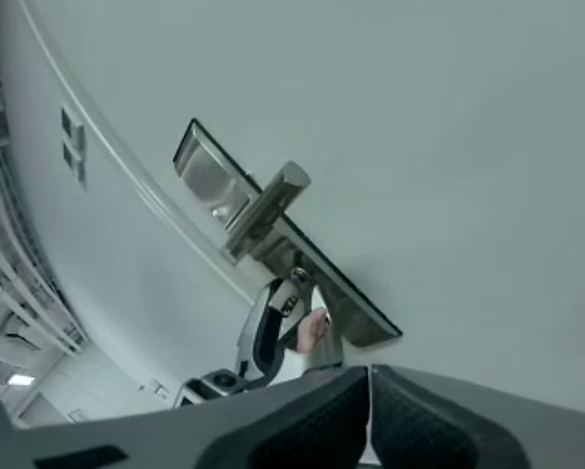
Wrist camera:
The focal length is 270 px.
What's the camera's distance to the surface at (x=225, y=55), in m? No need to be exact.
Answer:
0.23 m
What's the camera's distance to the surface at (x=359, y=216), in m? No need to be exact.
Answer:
0.24 m
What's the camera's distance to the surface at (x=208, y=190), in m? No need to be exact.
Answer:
0.30 m
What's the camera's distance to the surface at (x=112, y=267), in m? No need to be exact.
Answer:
0.80 m
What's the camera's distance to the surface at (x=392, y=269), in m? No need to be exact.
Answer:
0.25 m
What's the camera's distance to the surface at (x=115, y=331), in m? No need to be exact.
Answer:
1.60 m
